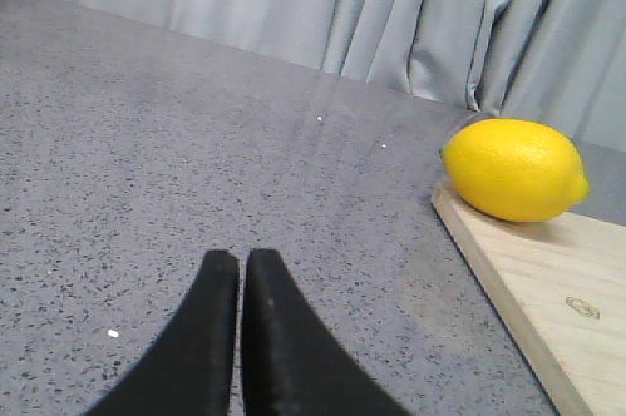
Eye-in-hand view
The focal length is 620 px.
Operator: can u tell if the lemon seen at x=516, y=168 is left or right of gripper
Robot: Right.
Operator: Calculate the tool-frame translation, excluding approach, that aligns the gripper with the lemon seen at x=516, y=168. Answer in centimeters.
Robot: Right: 17.1cm, then down: 9.1cm.
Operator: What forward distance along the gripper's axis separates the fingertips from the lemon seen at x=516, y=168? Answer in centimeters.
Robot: About 24.7cm.
